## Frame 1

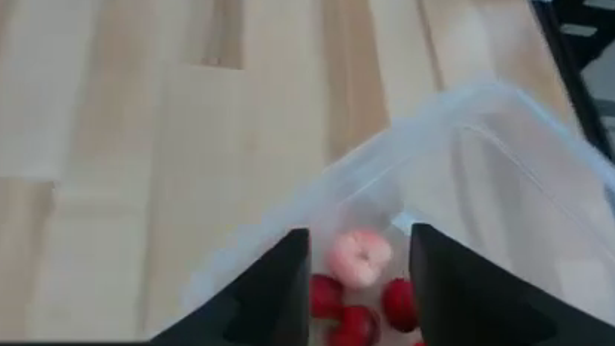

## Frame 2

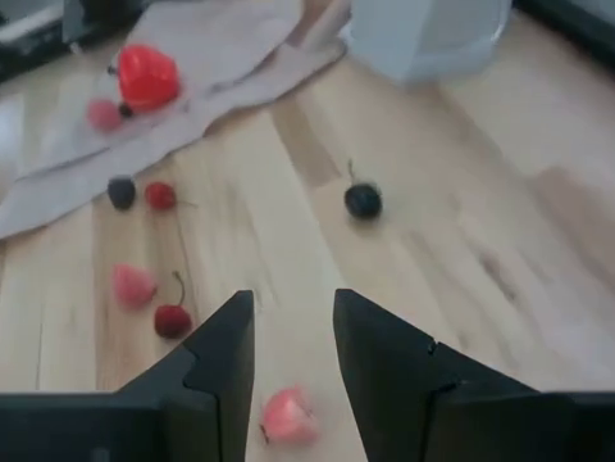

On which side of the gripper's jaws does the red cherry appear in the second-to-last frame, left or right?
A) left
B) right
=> B
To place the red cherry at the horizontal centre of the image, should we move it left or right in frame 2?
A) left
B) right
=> B
